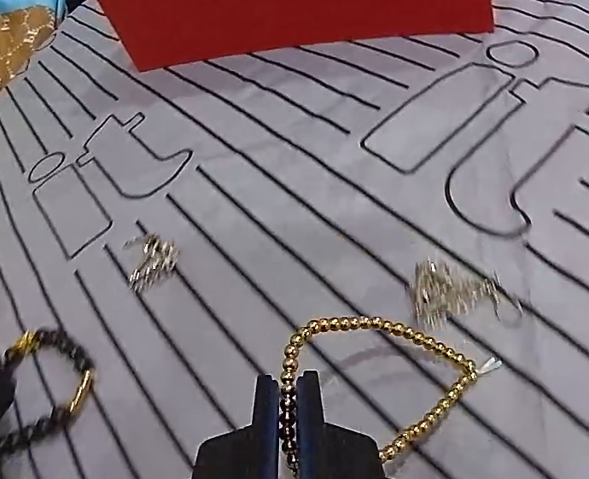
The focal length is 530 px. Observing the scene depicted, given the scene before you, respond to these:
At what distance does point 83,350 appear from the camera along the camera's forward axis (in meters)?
0.199

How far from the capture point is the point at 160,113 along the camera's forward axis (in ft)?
0.938

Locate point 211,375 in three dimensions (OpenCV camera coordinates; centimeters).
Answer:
(-2.8, 4.6, 17.5)

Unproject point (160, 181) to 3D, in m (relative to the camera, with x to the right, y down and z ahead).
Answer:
(-0.064, -0.028, 0.246)

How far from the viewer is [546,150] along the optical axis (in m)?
0.188

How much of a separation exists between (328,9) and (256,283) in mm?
157

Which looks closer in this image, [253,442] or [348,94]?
[253,442]

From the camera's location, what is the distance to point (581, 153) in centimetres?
18.1

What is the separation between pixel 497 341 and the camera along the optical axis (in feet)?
0.495

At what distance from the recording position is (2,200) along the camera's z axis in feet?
0.950

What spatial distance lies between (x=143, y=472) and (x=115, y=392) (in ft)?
0.118

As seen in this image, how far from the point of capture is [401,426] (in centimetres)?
14.4

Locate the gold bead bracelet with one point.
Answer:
(398,330)

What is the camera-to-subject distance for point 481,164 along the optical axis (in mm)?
194

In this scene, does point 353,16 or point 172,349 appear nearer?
point 172,349

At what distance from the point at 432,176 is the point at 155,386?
0.129m

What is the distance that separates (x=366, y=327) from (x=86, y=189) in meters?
0.172

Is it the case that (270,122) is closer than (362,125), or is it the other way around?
(362,125)
